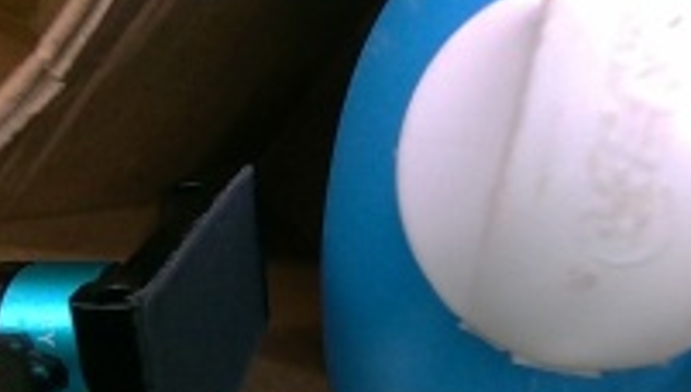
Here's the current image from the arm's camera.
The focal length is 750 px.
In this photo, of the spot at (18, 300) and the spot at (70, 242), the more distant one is the spot at (70, 242).
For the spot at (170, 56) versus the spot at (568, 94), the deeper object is the spot at (170, 56).
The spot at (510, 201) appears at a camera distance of 0.074 meters.
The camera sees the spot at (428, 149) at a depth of 0.074 meters.
